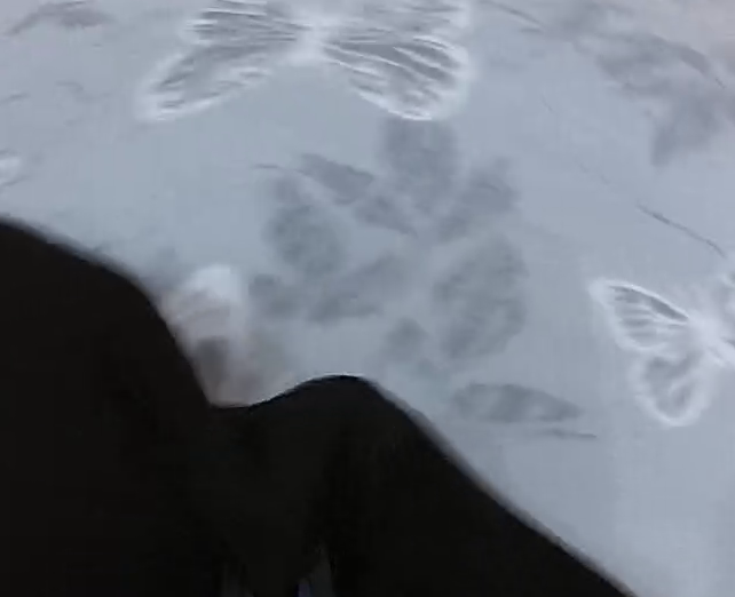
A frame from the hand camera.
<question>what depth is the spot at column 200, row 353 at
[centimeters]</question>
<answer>20.6 centimeters</answer>
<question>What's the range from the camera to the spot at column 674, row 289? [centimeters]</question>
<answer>21.1 centimeters</answer>
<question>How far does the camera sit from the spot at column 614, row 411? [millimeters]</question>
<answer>185 millimeters</answer>
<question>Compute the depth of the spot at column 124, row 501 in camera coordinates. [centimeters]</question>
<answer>15.4 centimeters</answer>
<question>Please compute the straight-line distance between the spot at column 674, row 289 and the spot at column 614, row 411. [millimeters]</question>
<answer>52 millimeters</answer>
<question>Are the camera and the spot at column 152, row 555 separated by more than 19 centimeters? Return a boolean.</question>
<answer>false</answer>
